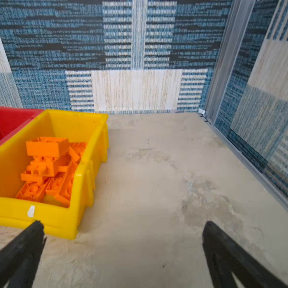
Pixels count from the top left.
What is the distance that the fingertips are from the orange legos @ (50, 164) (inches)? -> approximately 6.3 inches
